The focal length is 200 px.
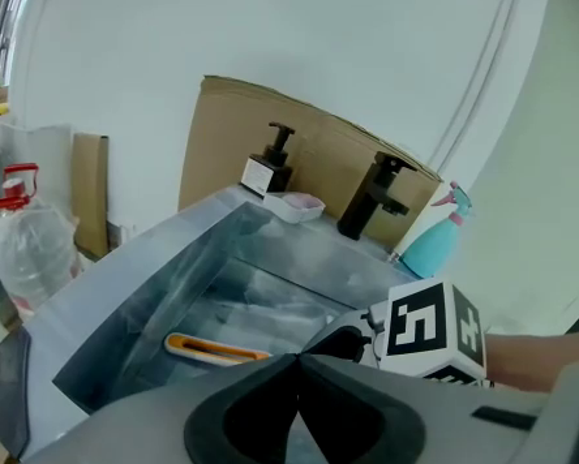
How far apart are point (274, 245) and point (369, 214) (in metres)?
0.192

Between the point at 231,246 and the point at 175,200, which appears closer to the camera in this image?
the point at 231,246

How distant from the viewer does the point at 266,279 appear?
15.20 inches

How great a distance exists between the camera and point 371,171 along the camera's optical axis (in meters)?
0.344

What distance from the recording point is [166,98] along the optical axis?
434 millimetres

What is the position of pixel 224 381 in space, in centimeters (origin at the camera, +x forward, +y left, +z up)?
(6.6, 2.8, -6.2)

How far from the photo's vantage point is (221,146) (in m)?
0.455

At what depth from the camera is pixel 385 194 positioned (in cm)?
25.2

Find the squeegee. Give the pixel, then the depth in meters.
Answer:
(215, 348), 0.210 meters

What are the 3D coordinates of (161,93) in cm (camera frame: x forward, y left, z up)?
(42.9, 34.0, 38.4)

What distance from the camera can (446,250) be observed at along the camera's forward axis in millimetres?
349

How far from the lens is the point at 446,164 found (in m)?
0.390

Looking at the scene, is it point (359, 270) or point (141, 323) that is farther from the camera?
point (359, 270)

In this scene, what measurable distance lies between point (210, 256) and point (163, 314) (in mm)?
107

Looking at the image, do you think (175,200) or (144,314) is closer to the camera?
(144,314)

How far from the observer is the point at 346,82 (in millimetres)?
376

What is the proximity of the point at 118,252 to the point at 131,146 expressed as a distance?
566 mm

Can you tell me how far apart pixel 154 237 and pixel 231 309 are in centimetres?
16.7
